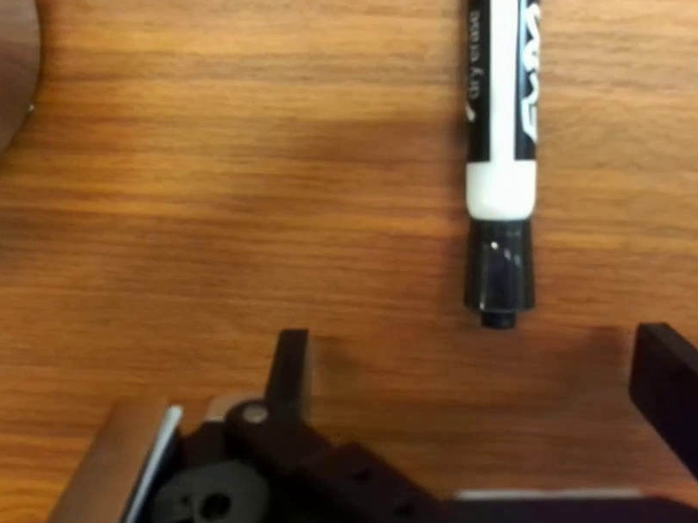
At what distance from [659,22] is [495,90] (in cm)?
5.0

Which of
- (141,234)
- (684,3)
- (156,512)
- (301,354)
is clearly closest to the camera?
(156,512)

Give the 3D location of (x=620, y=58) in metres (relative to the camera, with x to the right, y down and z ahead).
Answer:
(0.073, -0.055, 0.171)

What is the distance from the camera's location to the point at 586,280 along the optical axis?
179 millimetres

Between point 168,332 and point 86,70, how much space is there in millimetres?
81

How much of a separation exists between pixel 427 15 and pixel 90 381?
5.92 inches

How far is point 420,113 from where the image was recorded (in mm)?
179

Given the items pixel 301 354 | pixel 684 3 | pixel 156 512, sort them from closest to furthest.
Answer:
pixel 156 512, pixel 301 354, pixel 684 3

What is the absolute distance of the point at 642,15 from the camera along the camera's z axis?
0.169 meters

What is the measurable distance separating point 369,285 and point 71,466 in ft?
0.377

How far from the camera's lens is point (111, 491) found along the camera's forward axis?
0.309ft

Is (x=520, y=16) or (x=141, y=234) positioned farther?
(x=141, y=234)

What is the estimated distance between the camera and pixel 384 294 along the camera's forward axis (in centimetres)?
18.7

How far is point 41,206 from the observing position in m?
0.196

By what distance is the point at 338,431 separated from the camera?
7.64 inches

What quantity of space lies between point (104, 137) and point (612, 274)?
6.04 inches

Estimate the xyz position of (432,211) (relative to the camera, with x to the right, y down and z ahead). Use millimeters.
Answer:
(24, -14, 182)

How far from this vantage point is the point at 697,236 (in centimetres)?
17.4

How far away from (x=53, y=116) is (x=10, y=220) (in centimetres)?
3.5

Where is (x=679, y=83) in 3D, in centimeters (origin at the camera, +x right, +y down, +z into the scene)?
(8.9, -4.8, 16.9)

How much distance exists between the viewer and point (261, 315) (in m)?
0.192

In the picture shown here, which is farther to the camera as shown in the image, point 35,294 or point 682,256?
point 35,294

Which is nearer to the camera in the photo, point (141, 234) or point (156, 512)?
point (156, 512)
